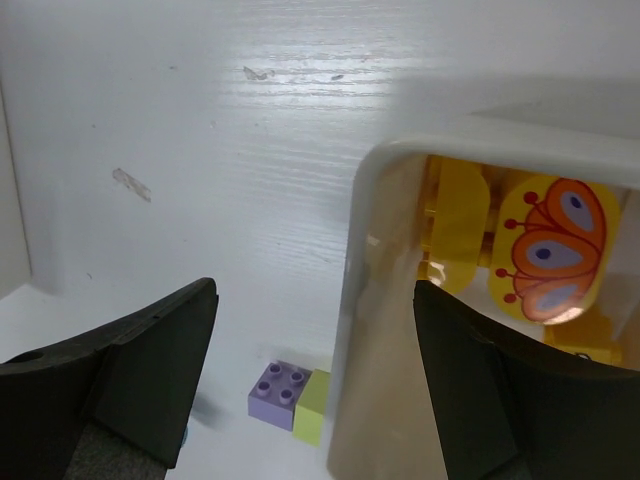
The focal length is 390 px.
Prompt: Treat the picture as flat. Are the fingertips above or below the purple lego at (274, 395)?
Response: above

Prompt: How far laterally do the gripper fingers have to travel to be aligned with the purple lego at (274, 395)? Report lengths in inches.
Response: 1.1 left

